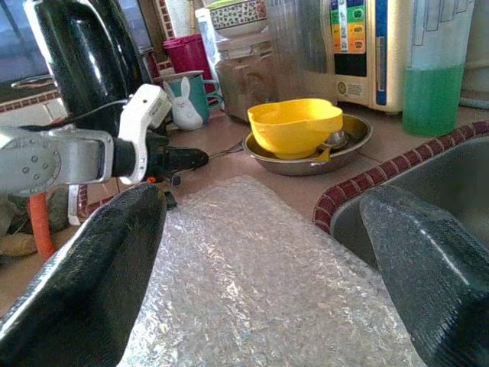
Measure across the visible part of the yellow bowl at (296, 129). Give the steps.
Actual size ≈ 11.1 cm
Opposite edges: (254, 135), (341, 123)
Apparent size = √((341 - 254)² + (135 - 123)²) = 88 px
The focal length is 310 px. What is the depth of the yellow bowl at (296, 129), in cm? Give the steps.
Depth = focal length · actual size / apparent size = 310 · 11.1 / 88 = 39.1 cm
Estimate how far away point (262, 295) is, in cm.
20.3
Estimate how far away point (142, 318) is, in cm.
20.8
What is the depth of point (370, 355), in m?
0.154
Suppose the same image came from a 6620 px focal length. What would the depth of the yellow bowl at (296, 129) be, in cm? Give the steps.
Depth = focal length · actual size / apparent size = 6620 · 11.1 / 88 = 835.0 cm
